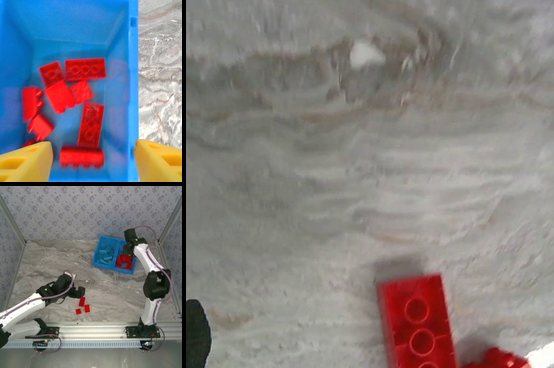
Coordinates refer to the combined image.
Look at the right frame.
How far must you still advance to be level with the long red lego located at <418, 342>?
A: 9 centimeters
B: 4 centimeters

A

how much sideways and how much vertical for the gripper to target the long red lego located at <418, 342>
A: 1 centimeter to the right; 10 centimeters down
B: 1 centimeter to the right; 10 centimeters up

A

